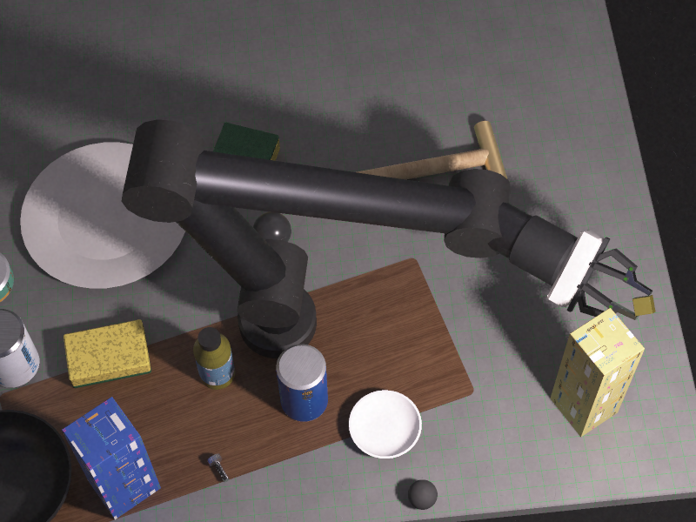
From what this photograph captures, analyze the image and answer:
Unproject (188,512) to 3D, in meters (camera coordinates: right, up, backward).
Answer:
(-0.215, -0.339, -1.904)

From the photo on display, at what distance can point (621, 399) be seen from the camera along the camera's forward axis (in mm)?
1917

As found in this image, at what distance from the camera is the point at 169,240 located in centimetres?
208.5

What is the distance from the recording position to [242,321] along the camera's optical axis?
1997mm

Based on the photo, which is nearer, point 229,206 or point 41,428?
point 229,206

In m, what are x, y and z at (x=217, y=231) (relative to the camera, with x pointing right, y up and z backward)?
(-0.162, 0.036, -1.753)

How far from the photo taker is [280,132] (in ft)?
7.176

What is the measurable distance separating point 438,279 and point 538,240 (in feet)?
0.775

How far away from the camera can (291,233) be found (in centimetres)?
207.2

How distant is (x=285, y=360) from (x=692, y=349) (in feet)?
4.144

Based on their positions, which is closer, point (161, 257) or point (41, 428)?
point (41, 428)

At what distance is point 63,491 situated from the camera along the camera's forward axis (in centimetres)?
188.9

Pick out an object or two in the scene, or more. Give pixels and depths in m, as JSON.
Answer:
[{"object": "sponge", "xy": [247, 142], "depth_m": 2.136}, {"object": "bolt", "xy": [218, 466], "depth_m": 1.920}]

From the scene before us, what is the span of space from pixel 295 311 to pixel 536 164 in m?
0.497

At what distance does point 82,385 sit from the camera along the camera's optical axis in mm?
1987

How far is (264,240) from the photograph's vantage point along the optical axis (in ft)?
6.088

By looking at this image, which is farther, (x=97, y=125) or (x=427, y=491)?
(x=97, y=125)

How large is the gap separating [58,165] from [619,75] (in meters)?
0.884
